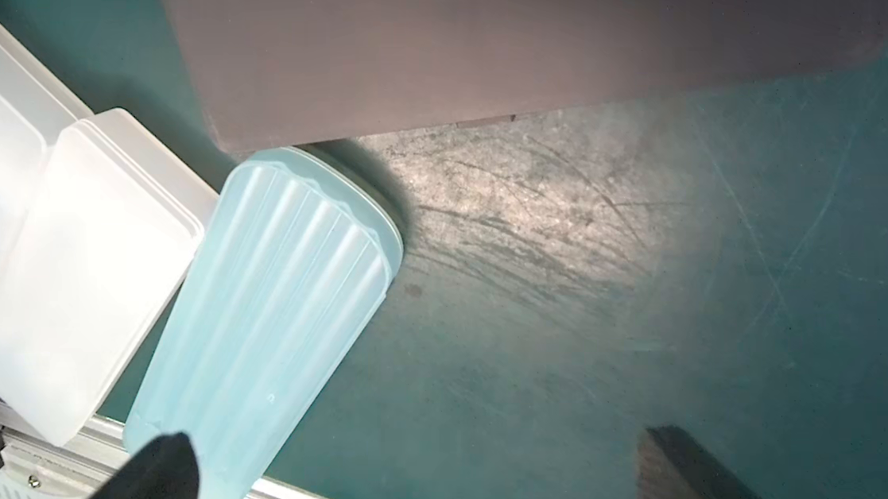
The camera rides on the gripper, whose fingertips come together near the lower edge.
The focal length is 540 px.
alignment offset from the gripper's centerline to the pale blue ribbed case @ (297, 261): Left 4 centimetres, down 3 centimetres.
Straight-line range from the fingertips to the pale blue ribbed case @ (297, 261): 12 centimetres.
